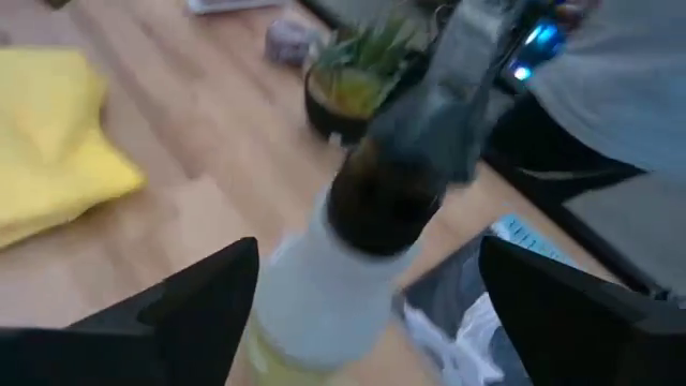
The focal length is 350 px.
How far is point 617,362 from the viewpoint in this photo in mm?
61

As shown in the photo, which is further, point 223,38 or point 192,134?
point 223,38

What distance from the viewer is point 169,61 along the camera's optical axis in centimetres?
42.2

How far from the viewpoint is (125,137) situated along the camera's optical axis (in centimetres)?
33.9

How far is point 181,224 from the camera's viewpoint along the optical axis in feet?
0.986

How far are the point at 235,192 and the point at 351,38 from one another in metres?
0.201

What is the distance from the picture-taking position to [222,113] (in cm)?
39.3

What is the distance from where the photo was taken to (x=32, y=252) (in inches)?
10.08

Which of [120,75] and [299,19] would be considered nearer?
[120,75]

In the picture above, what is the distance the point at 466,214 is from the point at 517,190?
0.102 metres

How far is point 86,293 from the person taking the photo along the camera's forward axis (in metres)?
0.249

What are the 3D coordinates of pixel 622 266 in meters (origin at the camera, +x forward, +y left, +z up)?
(0.404, -0.332, -0.085)

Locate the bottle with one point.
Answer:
[343, 267]

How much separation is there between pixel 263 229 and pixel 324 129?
0.136 m

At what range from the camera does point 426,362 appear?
0.283m

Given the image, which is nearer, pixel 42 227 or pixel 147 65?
pixel 42 227

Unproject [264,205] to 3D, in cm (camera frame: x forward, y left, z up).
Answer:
(33.4, 7.4, -1.1)

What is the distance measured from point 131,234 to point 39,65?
21.9 cm
